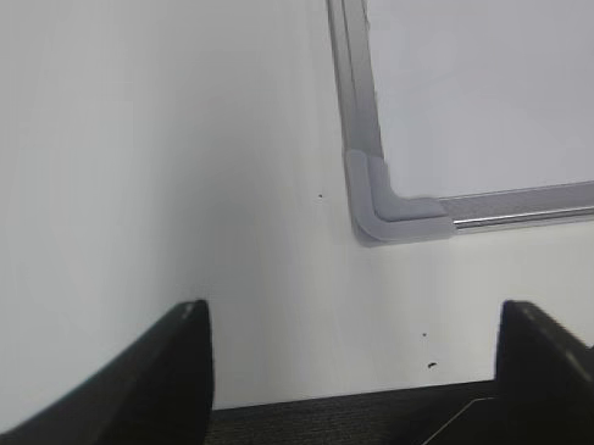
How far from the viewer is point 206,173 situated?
318 millimetres

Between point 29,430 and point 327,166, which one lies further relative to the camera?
point 327,166

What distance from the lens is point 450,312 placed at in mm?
294

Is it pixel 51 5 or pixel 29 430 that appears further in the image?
pixel 51 5

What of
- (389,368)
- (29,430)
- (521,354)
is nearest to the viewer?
(29,430)

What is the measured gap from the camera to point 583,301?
0.29 metres

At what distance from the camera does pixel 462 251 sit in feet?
0.98

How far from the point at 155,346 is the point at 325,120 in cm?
23.2

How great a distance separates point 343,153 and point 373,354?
0.337ft

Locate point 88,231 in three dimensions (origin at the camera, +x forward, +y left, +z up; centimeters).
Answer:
(31.9, 10.7, -0.4)

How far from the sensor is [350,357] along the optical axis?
296mm

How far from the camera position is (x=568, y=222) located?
0.969ft

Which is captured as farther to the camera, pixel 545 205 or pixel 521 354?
pixel 545 205

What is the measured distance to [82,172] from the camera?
0.33 meters

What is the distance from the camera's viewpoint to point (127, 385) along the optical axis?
0.292ft

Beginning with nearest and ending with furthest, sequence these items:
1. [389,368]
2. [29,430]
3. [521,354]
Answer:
[29,430]
[521,354]
[389,368]

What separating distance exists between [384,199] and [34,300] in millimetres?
184

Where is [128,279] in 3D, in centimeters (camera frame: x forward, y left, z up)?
(31.3, 8.5, -2.9)

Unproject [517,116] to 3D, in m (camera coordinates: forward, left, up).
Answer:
(0.304, -0.115, 0.055)

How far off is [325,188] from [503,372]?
0.670 ft

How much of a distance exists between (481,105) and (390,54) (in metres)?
0.06

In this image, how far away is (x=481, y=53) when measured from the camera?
0.31m

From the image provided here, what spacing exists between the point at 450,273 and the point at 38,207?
0.21m
